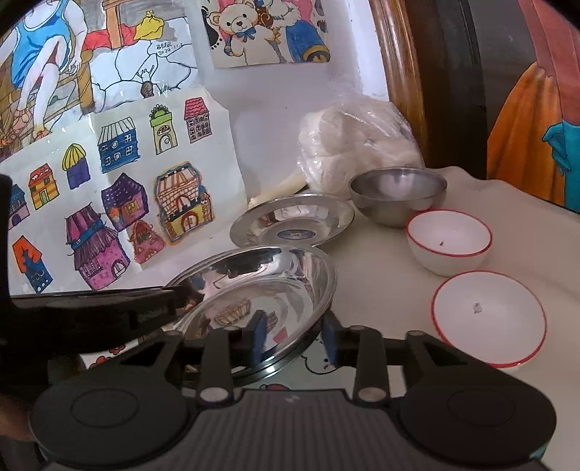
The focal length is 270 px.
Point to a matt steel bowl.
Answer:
[397,194]

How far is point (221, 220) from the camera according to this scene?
0.393 metres

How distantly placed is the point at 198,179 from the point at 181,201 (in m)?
0.040

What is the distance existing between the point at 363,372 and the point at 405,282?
0.611 feet

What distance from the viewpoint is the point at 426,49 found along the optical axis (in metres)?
0.401

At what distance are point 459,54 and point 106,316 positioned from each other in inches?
31.47

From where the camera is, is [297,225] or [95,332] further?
[297,225]

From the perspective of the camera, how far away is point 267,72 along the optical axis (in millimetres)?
363

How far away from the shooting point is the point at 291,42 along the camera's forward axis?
0.366 m

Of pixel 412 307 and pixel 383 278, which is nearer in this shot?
pixel 412 307

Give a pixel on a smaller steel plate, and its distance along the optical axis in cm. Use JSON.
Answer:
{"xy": [294, 221], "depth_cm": 37.6}

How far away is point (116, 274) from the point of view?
1.029ft

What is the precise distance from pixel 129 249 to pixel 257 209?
0.629ft

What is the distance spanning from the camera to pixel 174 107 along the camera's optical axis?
0.297 meters

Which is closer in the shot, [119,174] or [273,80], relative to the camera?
[119,174]

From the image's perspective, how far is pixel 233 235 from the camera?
0.335 meters

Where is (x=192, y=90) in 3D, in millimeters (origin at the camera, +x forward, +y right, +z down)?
(300, -137, -220)

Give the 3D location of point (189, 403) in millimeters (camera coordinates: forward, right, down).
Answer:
(51, -24, 35)

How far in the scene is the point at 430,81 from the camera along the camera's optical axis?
0.431 m

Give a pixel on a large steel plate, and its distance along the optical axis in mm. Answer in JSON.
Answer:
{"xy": [261, 290], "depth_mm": 209}
